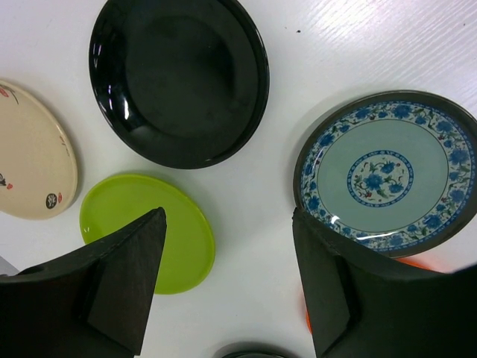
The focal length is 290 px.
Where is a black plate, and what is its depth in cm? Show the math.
Position in the image: (179, 66)
Edge pixels: (92, 84), (268, 84)
Size in the image = 268 - 92 = 176 px
Actual size: about 14.9 cm
Distance from the camera = focal length * actual size / size in the image = 290 * 14.9 / 176 = 24.6 cm
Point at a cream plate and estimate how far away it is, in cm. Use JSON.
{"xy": [39, 169], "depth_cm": 30.9}
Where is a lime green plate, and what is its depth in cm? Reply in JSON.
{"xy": [124, 197], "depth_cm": 29.9}
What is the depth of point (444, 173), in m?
0.239
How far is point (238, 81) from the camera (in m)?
0.230
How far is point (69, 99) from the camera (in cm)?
27.3
